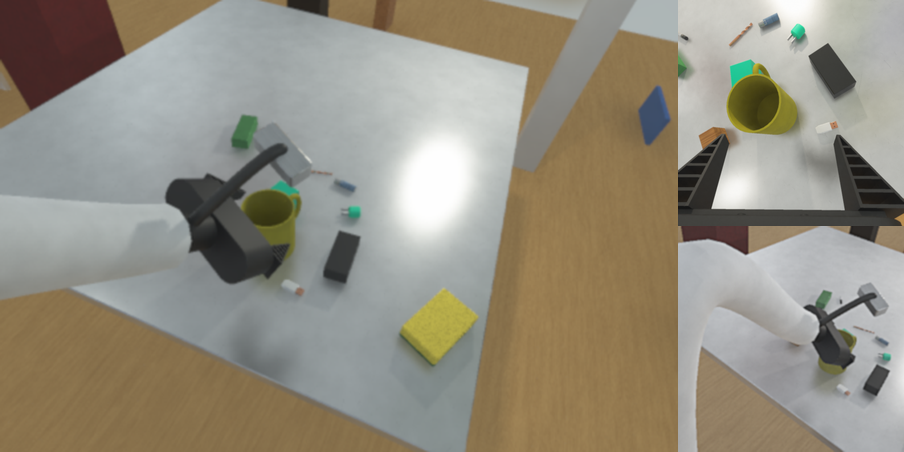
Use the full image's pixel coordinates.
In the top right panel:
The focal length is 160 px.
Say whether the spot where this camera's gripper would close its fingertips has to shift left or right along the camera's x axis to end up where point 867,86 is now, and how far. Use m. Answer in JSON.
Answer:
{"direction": "right", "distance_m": 0.152}

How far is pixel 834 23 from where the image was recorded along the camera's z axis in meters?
0.330

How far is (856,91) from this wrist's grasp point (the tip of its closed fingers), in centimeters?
21.1

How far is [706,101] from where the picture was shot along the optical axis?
386mm

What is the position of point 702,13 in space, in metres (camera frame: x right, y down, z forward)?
(-0.249, -0.280, 0.441)

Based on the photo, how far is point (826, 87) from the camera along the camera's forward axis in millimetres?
311

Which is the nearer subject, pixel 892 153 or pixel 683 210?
pixel 683 210

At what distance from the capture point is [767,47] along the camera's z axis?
364 mm

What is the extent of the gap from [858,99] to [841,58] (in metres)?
0.090

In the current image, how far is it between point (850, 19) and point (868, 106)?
0.608ft

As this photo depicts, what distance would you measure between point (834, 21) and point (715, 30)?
1.007 feet

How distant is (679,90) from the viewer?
416 millimetres

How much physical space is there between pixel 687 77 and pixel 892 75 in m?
0.478

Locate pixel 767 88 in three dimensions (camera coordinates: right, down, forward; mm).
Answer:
(-46, -47, 304)

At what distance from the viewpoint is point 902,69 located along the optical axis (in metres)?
0.282

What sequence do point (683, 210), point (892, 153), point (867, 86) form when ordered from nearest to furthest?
point (683, 210), point (892, 153), point (867, 86)

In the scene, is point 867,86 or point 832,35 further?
point 832,35

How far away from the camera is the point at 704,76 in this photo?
0.401 meters

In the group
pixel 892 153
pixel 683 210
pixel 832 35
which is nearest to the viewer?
pixel 683 210

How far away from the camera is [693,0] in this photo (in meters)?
0.459

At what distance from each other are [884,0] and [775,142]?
1.172 feet

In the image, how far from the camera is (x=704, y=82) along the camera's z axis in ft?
1.305

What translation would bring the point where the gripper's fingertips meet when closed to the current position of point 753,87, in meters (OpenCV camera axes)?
(-0.058, -0.070, 0.139)

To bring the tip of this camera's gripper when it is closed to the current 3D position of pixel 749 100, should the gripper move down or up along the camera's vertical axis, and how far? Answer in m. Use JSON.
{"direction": "up", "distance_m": 0.048}

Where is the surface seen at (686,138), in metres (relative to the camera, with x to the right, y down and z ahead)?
(-0.255, 0.062, 0.384)

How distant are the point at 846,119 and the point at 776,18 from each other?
0.275m
